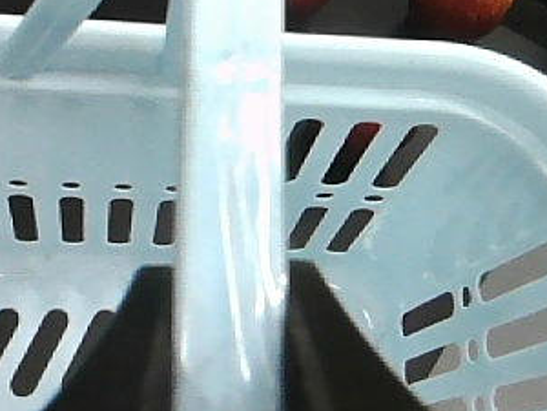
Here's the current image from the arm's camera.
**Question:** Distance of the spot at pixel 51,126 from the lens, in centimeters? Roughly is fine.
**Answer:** about 26 centimeters

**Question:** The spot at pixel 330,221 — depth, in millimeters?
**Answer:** about 328 millimeters

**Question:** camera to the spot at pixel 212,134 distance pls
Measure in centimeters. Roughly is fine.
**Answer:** about 11 centimeters

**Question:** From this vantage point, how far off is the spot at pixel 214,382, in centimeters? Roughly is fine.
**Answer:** about 10 centimeters

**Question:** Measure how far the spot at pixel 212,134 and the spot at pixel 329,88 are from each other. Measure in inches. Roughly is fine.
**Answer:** about 5 inches

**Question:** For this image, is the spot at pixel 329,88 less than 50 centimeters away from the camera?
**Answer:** yes

